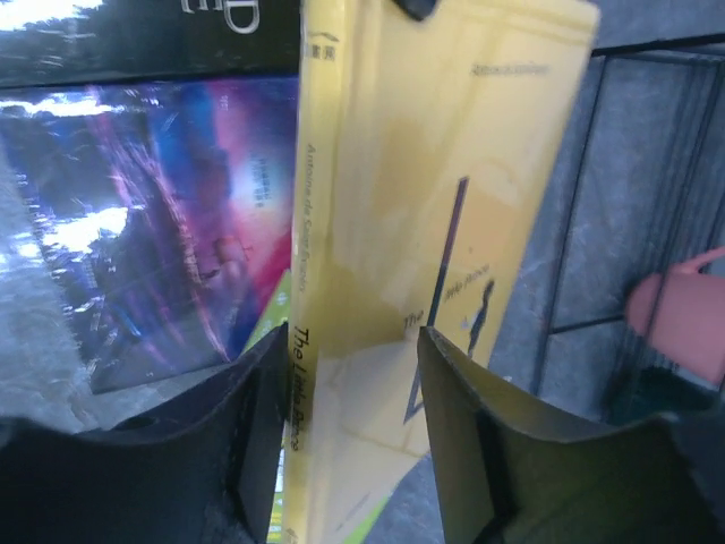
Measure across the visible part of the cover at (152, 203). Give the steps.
Physical size ≈ 15.0 cm
Edges: (147, 84), (161, 377)
Size in the image = √((161 - 147)² + (377 - 84)²) = 293 px
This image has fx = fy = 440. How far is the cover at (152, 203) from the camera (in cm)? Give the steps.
Depth = focal length × physical size / size in the image = 440 × 15.0 / 293 = 22.5 cm
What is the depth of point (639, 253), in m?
0.39
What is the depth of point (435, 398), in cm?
11.0
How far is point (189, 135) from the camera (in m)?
0.21
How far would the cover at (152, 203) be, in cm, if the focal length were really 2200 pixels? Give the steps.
Depth = focal length × physical size / size in the image = 2200 × 15.0 / 293 = 112.6 cm
